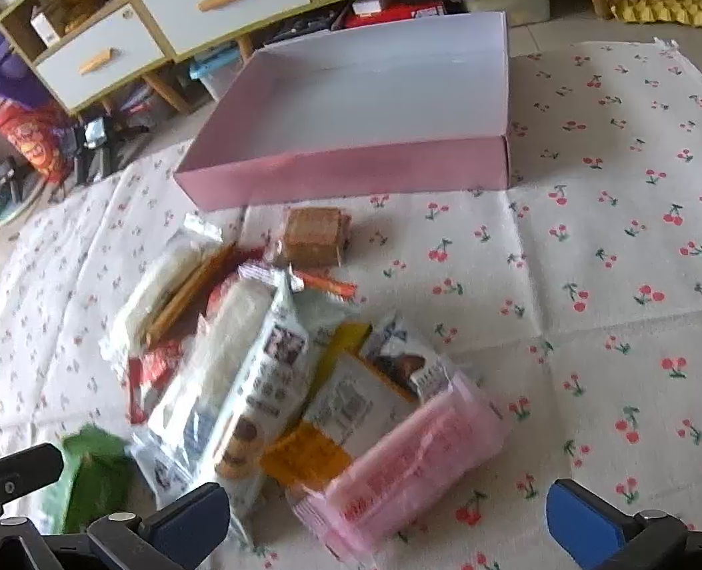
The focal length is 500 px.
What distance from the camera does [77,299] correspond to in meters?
0.419

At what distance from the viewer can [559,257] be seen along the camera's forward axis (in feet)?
0.896

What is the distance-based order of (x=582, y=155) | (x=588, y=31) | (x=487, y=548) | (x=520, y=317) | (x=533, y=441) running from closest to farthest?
(x=487, y=548) < (x=533, y=441) < (x=520, y=317) < (x=582, y=155) < (x=588, y=31)

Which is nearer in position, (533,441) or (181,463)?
(533,441)

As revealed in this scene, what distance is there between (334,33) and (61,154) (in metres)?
1.313

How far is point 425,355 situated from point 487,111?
0.228 metres

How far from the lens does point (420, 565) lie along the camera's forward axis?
20.1 cm

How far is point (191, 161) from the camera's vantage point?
394 millimetres

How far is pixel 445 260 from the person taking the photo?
30.0 centimetres

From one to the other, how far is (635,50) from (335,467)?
1.386 feet

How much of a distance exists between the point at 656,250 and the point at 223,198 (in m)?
0.314

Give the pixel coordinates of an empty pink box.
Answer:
(349, 172)

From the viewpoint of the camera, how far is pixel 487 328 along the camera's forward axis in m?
0.263

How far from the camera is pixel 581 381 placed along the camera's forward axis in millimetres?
226

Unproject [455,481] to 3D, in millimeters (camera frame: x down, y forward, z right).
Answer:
(86, 203, 46)

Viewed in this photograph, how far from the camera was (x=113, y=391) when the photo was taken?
33.1cm

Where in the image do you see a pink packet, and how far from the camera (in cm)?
(409, 459), 20.4 cm

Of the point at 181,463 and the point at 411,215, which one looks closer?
the point at 181,463

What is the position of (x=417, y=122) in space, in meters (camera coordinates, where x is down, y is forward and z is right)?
(-0.134, 0.390, 0.052)
